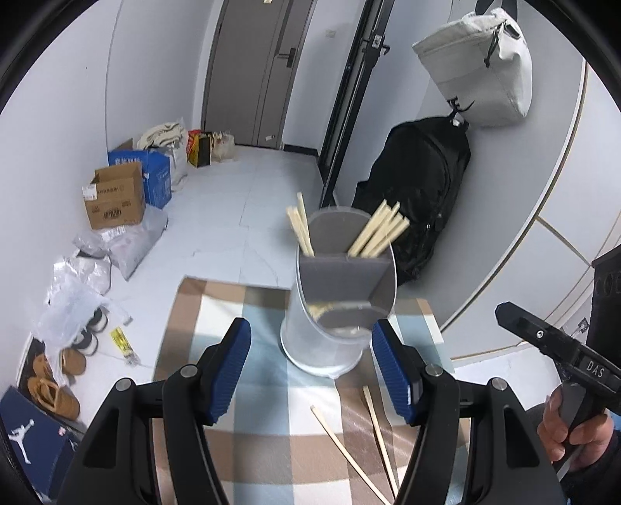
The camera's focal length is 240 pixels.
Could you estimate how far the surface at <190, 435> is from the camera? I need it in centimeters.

4.5 cm

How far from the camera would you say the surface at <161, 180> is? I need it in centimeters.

101.0 cm

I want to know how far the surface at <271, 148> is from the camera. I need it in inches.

87.2 in

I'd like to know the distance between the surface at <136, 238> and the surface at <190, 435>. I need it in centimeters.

100.5 cm

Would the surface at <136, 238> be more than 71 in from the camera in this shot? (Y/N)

N

